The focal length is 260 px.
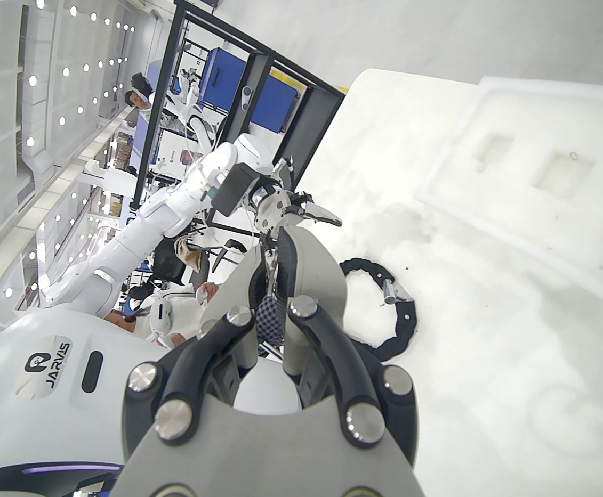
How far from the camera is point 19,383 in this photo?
0.292m

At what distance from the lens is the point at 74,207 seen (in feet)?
16.219

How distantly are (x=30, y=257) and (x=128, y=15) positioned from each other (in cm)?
557.5

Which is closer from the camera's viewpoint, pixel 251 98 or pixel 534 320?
pixel 534 320

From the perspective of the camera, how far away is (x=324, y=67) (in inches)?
81.93

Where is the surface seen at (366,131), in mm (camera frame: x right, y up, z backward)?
(156, 292, -631)

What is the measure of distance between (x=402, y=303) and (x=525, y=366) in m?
0.180

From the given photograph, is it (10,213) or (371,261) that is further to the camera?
(10,213)

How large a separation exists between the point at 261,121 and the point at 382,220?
2256 mm

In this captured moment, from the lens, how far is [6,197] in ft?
11.803

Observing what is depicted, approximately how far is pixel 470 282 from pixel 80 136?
7457 mm

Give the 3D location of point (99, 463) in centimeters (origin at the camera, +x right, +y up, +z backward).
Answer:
(-29.4, -31.6, -32.1)

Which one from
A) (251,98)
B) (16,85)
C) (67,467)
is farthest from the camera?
(16,85)

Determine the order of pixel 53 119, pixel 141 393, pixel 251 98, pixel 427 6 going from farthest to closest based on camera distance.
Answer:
pixel 53 119 > pixel 427 6 > pixel 251 98 > pixel 141 393

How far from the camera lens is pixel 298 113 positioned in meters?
1.476

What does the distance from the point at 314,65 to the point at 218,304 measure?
2.749 m

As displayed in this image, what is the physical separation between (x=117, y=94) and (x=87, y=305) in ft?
24.196

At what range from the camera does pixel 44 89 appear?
361.9 centimetres

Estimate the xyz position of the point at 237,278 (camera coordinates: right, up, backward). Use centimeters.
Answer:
(-2.7, -1.2, -10.3)

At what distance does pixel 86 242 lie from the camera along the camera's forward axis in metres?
5.032

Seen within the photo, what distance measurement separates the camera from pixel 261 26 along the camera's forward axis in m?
3.444

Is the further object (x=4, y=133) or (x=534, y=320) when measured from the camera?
(x=4, y=133)

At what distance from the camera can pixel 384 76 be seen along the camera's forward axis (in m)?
0.616
